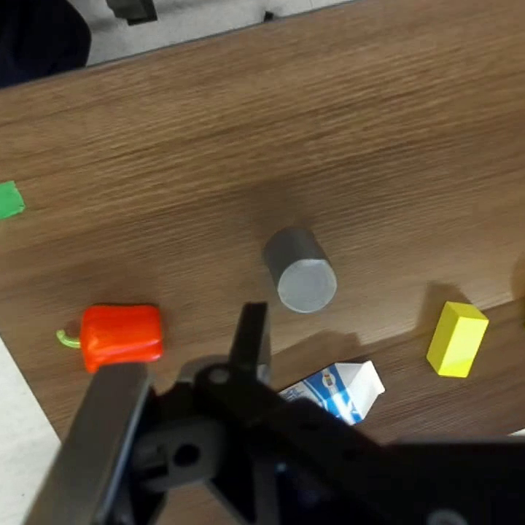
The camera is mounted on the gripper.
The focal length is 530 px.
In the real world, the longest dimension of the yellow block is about 7.3 centimeters.
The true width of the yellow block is 4.1 centimeters.
